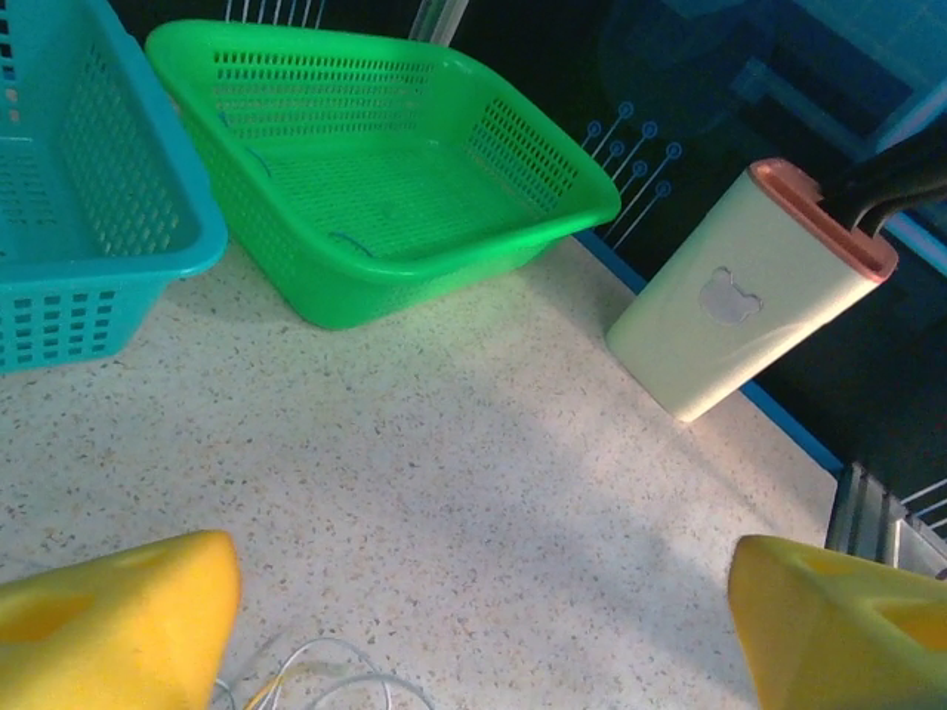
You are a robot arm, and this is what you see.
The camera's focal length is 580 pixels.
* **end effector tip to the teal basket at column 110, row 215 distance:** 14 inches
